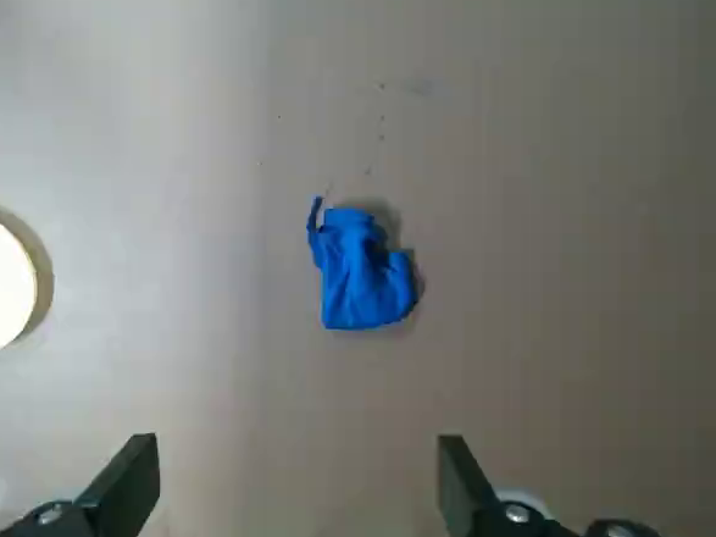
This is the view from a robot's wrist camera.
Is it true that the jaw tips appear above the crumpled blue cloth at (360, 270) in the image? No.
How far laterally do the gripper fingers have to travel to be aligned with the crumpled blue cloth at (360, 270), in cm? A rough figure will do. 4 cm right to line up with the crumpled blue cloth at (360, 270).
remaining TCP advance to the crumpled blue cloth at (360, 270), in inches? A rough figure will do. Approx. 15 in.
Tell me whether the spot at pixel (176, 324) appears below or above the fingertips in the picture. The spot at pixel (176, 324) appears above the fingertips in the picture.
